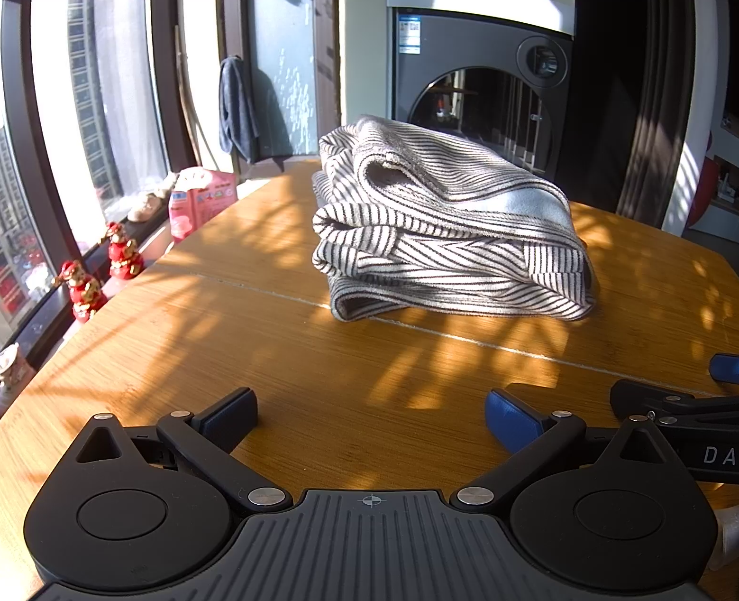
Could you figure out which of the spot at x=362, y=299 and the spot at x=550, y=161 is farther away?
the spot at x=550, y=161
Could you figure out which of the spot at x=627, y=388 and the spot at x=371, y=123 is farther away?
the spot at x=371, y=123
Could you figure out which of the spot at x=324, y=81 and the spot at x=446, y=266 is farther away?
the spot at x=324, y=81
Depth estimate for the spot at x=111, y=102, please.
87.5 cm
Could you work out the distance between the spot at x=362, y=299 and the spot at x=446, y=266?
5.1 cm
